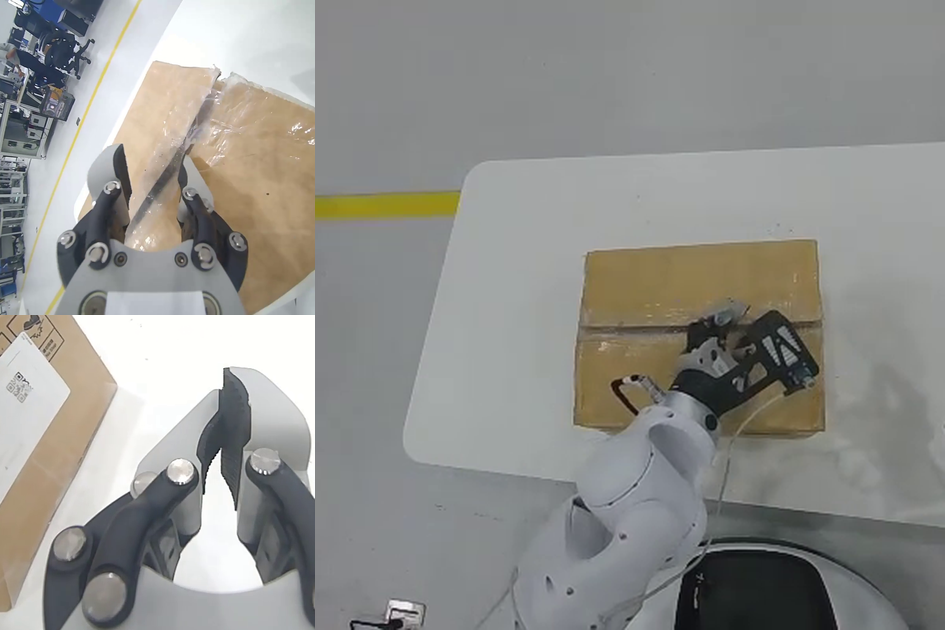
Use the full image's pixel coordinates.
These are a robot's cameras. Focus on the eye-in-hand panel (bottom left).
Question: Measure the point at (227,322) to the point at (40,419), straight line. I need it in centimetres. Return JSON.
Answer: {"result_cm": 24.7}

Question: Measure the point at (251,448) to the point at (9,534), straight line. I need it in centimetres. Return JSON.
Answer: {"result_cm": 25.2}

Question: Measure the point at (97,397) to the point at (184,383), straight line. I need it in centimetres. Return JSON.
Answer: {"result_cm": 9.7}

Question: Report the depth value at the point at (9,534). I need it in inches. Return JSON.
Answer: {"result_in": 11.5}

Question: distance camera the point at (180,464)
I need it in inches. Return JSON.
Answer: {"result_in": 3.5}

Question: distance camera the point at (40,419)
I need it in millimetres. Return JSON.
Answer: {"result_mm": 282}

